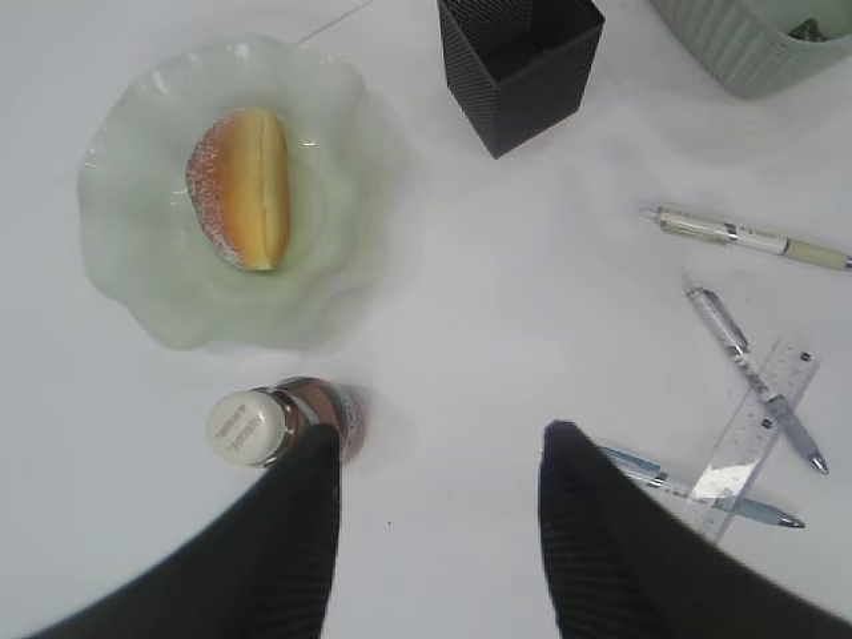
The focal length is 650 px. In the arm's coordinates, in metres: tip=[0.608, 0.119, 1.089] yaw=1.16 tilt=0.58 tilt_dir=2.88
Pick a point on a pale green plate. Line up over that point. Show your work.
Pale green plate: pixel (149, 256)
Where the gripper would land: (479, 442)
Gap right in the picture ≈ -0.225 m
Gap up in the picture ≈ 0.124 m
Picture right, in the arm's axes = (cos(yaw), sin(yaw)) = (cos(1.16), sin(1.16)) = (0.399, 0.917)
Picture up, in the arm's axes = (-sin(yaw), cos(yaw)) = (-0.917, 0.399)
Move = gap right * picture right + gap up * picture up = -0.225 * (0.399, 0.917) + 0.124 * (-0.917, 0.399) = (-0.203, -0.157) m
Target = tip + move = (0.608, 0.119) + (-0.203, -0.157) = (0.405, -0.038) m
Distance to move = sqrt((-0.203)^2 + (-0.157)^2) = 0.257 m
Already lined up (within 0.02 m)? 0.257 >= 0.02, so no
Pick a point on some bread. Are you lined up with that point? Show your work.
Bread: pixel (237, 163)
Where the gripper would land: (479, 442)
Gap right in the picture ≈ -0.154 m
Gap up in the picture ≈ 0.177 m
Picture right, in the arm's axes = (cos(yaw), sin(yaw)) = (cos(1.16), sin(1.16)) = (0.399, 0.917)
Picture up, in the arm's axes = (-sin(yaw), cos(yaw)) = (-0.917, 0.399)
Move = gap right * picture right + gap up * picture up = -0.154 * (0.399, 0.917) + 0.177 * (-0.917, 0.399) = (-0.224, -0.071) m
Target = tip + move = (0.608, 0.119) + (-0.224, -0.071) = (0.384, 0.048) m
Distance to move = sqrt((-0.224)^2 + (-0.071)^2) = 0.235 m
Lined up (within 0.02 m)? 0.235 >= 0.02, so no
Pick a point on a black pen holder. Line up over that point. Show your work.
Black pen holder: pixel (519, 52)
Where the gripper would land: (479, 442)
Gap right in the picture ≈ 0.032 m
Gap up in the picture ≈ 0.278 m
Picture right, in the arm's axes = (cos(yaw), sin(yaw)) = (cos(1.16), sin(1.16)) = (0.399, 0.917)
Picture up, in the arm's axes = (-sin(yaw), cos(yaw)) = (-0.917, 0.399)
Move = gap right * picture right + gap up * picture up = 0.032 * (0.399, 0.917) + 0.278 * (-0.917, 0.399) = (-0.242, 0.140) m
Target = tip + move = (0.608, 0.119) + (-0.242, 0.140) = (0.366, 0.259) m
Distance to move = sqrt((-0.242)^2 + 0.140^2) = 0.280 m
Already lined up (within 0.02 m)? 0.280 >= 0.02, so no
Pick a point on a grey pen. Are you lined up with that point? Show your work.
Grey pen: pixel (706, 300)
Where the gripper would land: (479, 442)
Gap right in the picture ≈ 0.149 m
Gap up in the picture ≈ 0.093 m
Picture right, in the arm's axes = (cos(yaw), sin(yaw)) = (cos(1.16), sin(1.16)) = (0.399, 0.917)
Picture up, in the arm's axes = (-sin(yaw), cos(yaw)) = (-0.917, 0.399)
Move = gap right * picture right + gap up * picture up = 0.149 * (0.399, 0.917) + 0.093 * (-0.917, 0.399) = (-0.026, 0.174) m
Target = tip + move = (0.608, 0.119) + (-0.026, 0.174) = (0.582, 0.293) m
Distance to move = sqrt((-0.026)^2 + 0.174^2) = 0.176 m
Lined up (within 0.02 m)? 0.176 >= 0.02, so no
